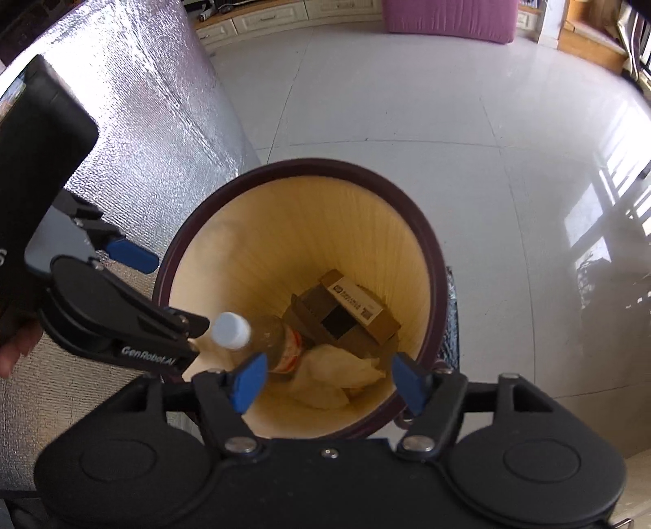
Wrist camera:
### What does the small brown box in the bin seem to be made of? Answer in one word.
Cardboard

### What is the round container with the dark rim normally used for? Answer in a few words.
Holding trash

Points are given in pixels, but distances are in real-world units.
### Estimate the distance that separates the spot at pixel (456, 247) and the spot at pixel (244, 149).
0.579 m

### Based on this photo, what's the distance between the brown cardboard box at (349, 307) and the white cap at (230, 324)?
0.197 m

### I want to know how far the spot at pixel (558, 145) is from the camera.
0.831 m

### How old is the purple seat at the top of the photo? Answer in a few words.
Can't tell from the photo

